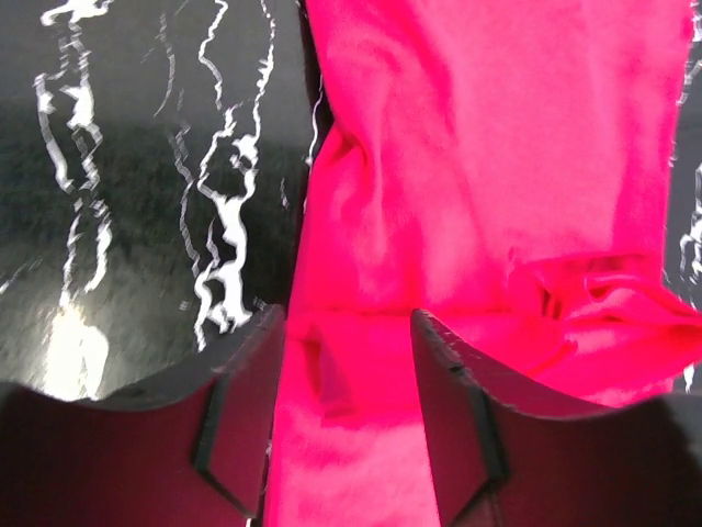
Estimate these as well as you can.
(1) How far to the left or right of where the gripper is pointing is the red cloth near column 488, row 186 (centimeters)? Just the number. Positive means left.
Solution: -7.2
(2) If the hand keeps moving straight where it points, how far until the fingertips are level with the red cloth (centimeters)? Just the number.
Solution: 9.4
